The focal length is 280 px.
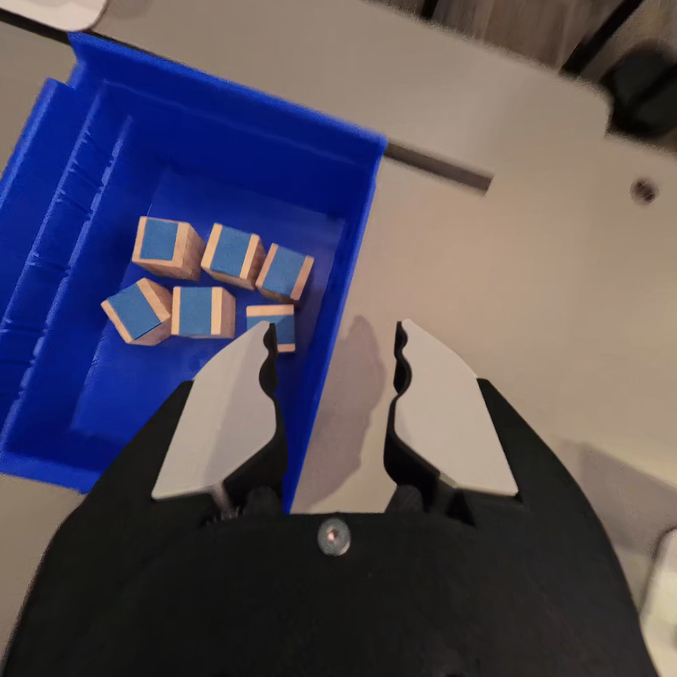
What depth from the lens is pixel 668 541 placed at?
320 millimetres

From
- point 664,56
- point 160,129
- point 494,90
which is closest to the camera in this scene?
point 160,129

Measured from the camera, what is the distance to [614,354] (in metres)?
0.341

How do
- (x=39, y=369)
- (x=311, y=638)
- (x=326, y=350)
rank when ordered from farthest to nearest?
(x=39, y=369), (x=326, y=350), (x=311, y=638)

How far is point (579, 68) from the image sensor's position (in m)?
0.524

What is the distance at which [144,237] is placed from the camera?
0.755ft

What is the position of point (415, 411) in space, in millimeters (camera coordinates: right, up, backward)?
(22, -21, -80)

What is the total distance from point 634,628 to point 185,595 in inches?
2.70

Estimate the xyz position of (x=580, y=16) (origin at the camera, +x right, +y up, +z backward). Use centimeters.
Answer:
(106.2, 141.3, -124.6)

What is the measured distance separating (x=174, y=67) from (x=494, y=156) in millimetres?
313

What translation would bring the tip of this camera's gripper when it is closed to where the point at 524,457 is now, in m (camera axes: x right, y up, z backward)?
(0.046, -0.035, 0.077)

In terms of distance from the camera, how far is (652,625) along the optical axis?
12.19 inches

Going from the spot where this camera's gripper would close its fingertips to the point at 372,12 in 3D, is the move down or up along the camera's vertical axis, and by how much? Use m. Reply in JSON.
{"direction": "up", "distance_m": 0.363}

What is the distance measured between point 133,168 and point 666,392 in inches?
24.22

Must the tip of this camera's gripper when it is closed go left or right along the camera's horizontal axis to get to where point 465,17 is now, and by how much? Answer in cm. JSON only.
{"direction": "right", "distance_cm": 53.4}

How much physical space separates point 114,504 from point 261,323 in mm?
78

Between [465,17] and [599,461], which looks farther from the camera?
[465,17]

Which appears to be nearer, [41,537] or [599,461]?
[41,537]

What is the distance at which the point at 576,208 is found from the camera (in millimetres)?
322

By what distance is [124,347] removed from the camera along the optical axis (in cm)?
25.8

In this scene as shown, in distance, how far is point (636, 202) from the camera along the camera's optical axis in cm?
36.9

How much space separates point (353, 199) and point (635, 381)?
1.293 ft

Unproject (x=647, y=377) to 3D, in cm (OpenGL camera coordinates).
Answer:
(37.2, -4.7, -34.2)

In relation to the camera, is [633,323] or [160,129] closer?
[160,129]

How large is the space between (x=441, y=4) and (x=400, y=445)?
1.847 meters

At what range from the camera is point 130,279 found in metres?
0.263

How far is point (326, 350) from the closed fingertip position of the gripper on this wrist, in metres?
0.037
